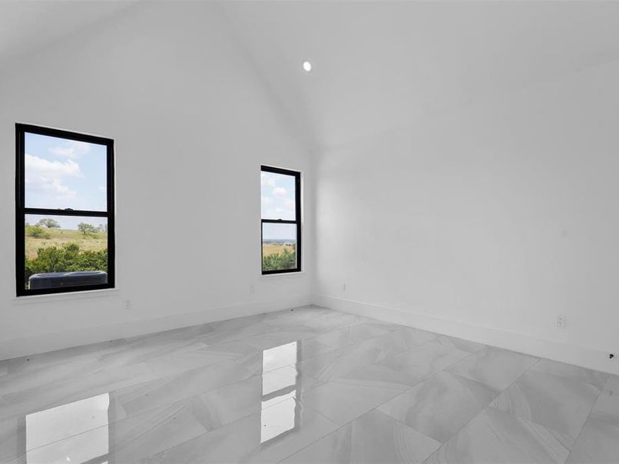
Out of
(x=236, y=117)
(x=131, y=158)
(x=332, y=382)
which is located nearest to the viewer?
(x=332, y=382)

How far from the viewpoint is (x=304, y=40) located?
4.23 metres

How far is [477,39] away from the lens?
132 inches

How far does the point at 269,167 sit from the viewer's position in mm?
5501

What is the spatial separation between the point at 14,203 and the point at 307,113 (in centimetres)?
364

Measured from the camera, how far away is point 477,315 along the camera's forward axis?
3.98 m

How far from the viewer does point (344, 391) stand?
269 centimetres

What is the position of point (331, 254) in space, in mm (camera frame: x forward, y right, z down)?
(5656, 338, 344)

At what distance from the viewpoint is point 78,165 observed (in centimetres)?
380

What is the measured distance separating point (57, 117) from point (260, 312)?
11.0 feet

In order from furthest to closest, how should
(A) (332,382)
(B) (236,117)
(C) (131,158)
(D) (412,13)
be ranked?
(B) (236,117)
(C) (131,158)
(D) (412,13)
(A) (332,382)

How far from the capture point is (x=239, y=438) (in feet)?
6.78

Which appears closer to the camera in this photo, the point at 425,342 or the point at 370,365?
the point at 370,365

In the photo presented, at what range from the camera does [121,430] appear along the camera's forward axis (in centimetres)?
211

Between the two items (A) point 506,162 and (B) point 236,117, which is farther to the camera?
(B) point 236,117

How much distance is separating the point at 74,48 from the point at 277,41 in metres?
2.19

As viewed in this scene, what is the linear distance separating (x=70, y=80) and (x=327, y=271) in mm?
4035

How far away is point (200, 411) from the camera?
2.35 meters

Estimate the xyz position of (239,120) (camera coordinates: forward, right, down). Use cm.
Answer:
(498, -97, -153)

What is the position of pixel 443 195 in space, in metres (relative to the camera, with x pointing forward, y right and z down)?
(4.28, 1.56, -0.43)

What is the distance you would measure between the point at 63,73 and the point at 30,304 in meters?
2.28

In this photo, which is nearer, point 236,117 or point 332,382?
point 332,382

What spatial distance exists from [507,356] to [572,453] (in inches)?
63.0
